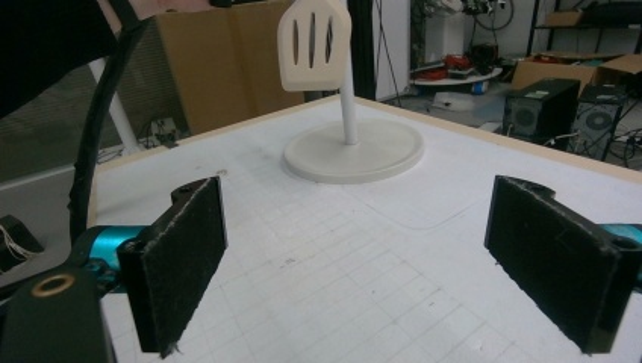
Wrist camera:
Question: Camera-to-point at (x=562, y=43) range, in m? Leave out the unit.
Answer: 2.77

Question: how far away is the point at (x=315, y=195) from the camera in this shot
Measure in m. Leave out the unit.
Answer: 0.40

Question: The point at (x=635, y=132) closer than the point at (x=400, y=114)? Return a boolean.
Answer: False

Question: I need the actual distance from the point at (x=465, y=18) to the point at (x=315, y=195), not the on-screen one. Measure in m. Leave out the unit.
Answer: 3.30

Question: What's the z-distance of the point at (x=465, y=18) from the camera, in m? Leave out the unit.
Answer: 3.01

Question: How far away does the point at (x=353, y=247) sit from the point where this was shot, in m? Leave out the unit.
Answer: 0.31

